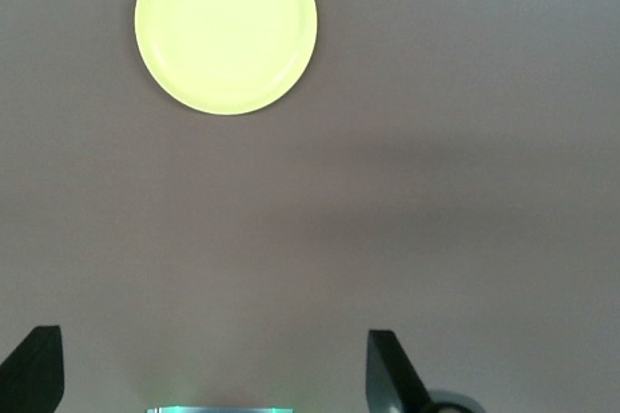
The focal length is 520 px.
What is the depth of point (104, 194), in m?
0.581
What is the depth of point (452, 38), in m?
0.557
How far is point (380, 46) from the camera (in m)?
0.555
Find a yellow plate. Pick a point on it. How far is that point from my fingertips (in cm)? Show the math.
Where the fingertips would meet: pixel (220, 342), depth ≈ 16.4 cm
Yellow plate: pixel (226, 8), depth ≈ 53.1 cm
Forward = object depth − fingertip depth = 53.1 − 16.4 = 36.7 cm
Right of the fingertips ≈ -1.8 cm
Down from the fingertips ≈ -20.9 cm
Total distance = √(forward² + right² + down²) = √(36.7² + (-1.8)² + (-20.9)²) = 42.3 cm
